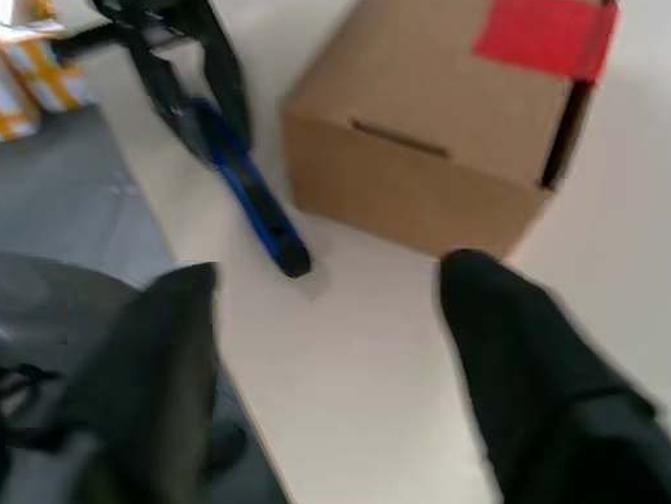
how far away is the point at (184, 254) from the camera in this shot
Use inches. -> 8.7in.
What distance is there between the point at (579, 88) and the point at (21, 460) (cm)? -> 19.5cm.
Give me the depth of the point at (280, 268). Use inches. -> 8.3in.
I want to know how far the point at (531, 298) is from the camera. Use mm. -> 75mm.
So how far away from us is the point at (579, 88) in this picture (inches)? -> 7.3in.
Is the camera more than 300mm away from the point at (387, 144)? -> No.
